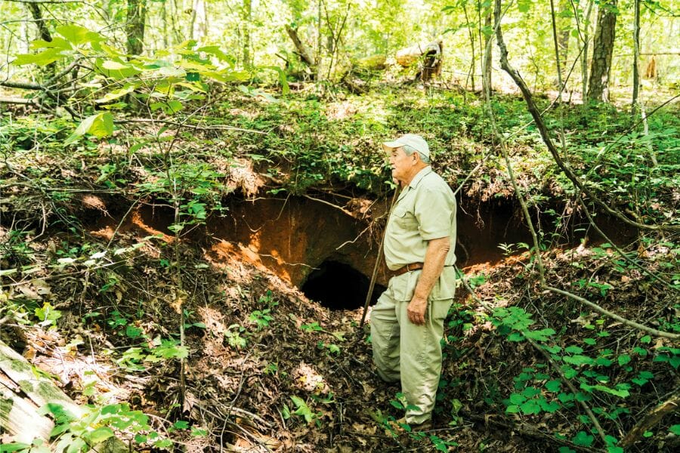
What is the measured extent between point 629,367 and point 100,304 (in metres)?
4.47

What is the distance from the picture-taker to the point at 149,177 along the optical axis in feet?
15.7

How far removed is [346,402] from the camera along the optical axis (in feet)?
12.2

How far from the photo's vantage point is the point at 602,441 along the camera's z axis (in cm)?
291

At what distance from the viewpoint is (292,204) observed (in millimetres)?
6273

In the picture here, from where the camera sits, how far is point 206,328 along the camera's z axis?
3.86m

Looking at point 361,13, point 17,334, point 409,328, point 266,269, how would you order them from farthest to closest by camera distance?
point 361,13 > point 266,269 > point 409,328 > point 17,334

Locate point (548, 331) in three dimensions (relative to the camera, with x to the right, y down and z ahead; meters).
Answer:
(1.55, 0.78, 2.94)

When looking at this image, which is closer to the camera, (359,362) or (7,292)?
(7,292)

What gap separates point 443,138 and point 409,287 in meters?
3.51

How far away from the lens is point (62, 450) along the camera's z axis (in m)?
1.82

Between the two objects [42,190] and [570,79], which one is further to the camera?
[570,79]

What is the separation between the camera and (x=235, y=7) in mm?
9281

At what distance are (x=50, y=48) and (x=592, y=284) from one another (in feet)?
15.3

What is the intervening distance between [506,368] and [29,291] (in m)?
4.28

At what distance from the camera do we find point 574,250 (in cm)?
451

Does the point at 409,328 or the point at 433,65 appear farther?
the point at 433,65

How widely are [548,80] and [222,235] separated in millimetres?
11204

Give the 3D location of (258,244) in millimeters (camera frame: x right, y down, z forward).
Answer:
(-1253, 274, 6098)

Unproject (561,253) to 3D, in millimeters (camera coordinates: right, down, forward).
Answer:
(2685, 325, 4785)

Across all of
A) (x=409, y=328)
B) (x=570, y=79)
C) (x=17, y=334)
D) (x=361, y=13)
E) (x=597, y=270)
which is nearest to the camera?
(x=17, y=334)

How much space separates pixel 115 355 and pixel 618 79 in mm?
19929

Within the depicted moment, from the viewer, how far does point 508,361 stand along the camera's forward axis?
395 cm
